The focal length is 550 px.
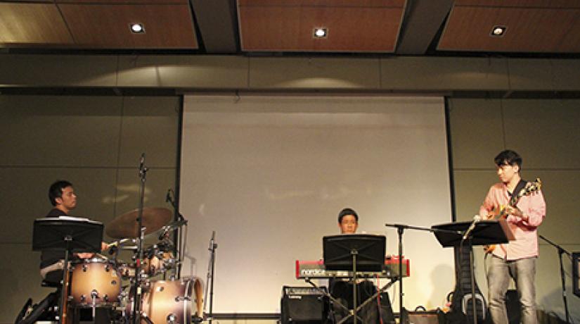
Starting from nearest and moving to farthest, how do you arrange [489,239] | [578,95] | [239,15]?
[489,239] < [239,15] < [578,95]

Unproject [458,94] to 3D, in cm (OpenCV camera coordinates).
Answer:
(212, -85, 686)

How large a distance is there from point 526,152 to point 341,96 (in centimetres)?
238

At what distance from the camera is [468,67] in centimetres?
664

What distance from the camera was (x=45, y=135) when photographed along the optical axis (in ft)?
21.9

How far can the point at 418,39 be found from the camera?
6.35 meters

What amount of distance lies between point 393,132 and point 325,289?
2339 mm

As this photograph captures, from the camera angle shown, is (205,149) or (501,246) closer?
(501,246)

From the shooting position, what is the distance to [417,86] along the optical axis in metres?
6.58

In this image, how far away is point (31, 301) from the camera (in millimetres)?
5641

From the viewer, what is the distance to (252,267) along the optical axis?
6.25m

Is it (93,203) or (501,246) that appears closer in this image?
(501,246)

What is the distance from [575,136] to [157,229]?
17.0 ft

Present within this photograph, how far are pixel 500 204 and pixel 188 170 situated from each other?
3.49m

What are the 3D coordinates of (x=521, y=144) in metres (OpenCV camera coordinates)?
(2.85, -0.21, 6.73)

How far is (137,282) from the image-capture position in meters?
4.42

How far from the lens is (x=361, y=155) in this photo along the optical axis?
6602mm

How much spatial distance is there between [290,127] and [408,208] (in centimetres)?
171

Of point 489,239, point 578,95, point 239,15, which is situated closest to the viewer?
point 489,239

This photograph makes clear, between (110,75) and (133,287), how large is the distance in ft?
9.58

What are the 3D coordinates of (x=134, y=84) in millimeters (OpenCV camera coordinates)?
(-1847, -915, 6492)

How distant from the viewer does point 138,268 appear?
4402 millimetres
